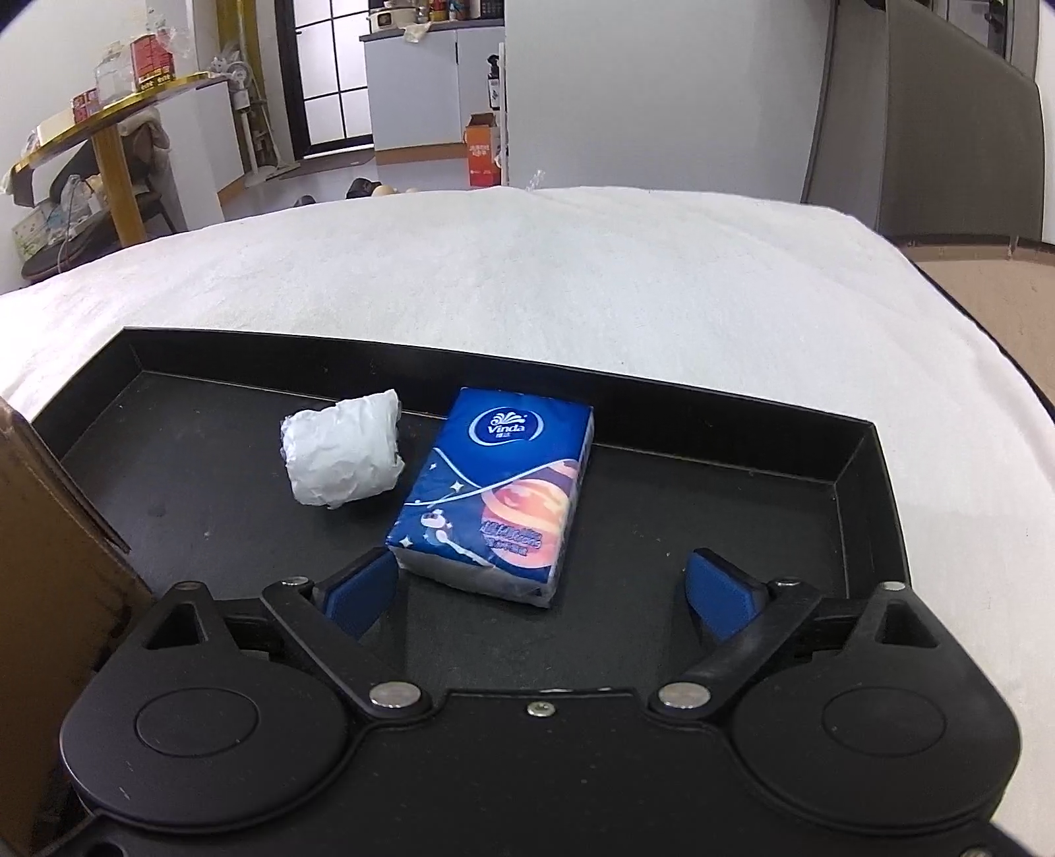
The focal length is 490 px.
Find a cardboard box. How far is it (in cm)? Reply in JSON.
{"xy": [481, 135], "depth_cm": 165.8}
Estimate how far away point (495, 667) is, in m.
0.129
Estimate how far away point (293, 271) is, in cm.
34.3
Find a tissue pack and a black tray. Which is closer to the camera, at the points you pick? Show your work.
Tissue pack: pixel (485, 519), depth: about 14.4 cm
Black tray: pixel (166, 426), depth: about 20.8 cm
Depths: 14.4 < 20.8
Answer: tissue pack
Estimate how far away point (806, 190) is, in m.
1.208
